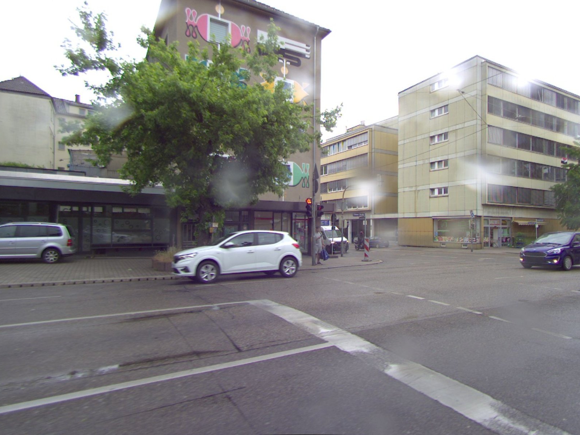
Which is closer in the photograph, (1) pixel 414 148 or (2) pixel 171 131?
(2) pixel 171 131

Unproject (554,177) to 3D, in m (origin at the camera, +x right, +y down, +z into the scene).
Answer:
(34.25, -5.03, 44.74)

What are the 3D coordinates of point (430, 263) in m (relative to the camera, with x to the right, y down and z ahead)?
(5.97, 1.90, 14.93)

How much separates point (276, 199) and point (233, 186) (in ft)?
25.7

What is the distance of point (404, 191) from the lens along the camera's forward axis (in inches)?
1771

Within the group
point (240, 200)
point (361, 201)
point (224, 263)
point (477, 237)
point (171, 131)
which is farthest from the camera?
point (361, 201)

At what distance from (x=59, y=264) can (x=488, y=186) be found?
3768 cm

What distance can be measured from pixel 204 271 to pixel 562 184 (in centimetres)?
4414

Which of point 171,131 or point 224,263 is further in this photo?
point 171,131

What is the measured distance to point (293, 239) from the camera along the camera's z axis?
1177 cm

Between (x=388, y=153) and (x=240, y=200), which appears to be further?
(x=388, y=153)

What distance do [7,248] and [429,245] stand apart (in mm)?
36423

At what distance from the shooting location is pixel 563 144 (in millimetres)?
44361

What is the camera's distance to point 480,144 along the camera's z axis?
120 feet

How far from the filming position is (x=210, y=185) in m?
14.3

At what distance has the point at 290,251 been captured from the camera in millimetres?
11579

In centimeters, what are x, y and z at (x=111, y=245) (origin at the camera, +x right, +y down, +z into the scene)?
(-965, 146, 1982)

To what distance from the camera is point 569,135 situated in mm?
44830

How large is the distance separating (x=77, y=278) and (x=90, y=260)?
221 inches

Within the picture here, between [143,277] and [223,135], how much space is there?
511 cm

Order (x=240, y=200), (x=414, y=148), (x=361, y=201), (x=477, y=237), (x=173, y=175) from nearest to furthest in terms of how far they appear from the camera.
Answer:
(x=173, y=175) < (x=240, y=200) < (x=477, y=237) < (x=414, y=148) < (x=361, y=201)

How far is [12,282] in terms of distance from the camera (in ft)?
33.9

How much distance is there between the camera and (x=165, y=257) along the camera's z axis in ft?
44.3
